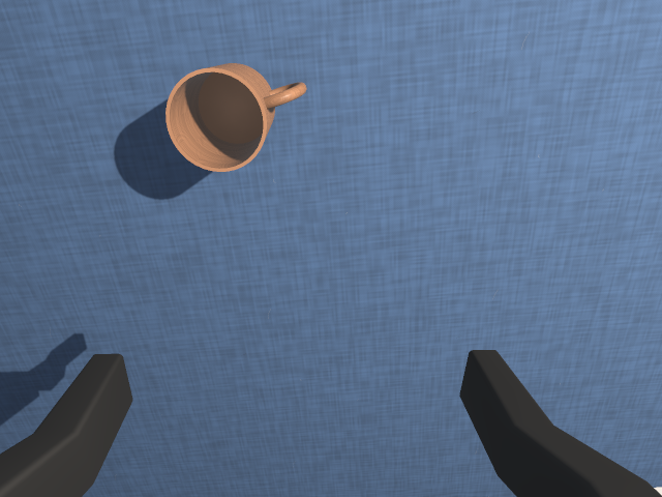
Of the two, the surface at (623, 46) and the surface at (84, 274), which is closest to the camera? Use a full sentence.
Looking at the surface at (623, 46) and the surface at (84, 274), what sits nearer the lens is the surface at (623, 46).
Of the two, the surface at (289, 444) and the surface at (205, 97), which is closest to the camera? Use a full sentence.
Looking at the surface at (289, 444) and the surface at (205, 97), what sits nearer the lens is the surface at (205, 97).
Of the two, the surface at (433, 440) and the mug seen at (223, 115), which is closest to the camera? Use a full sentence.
Looking at the surface at (433, 440) and the mug seen at (223, 115), what sits nearer the lens is the mug seen at (223, 115).
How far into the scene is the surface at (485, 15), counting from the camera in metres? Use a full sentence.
The depth of the surface at (485, 15) is 0.416 m.
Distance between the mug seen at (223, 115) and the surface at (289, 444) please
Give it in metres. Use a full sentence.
The estimated distance from the surface at (289, 444) to the mug seen at (223, 115) is 0.511 m.
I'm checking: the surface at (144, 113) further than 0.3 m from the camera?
yes
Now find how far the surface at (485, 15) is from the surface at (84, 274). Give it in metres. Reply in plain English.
Straight-line distance, the surface at (84, 274) to the surface at (485, 15): 0.542 m.
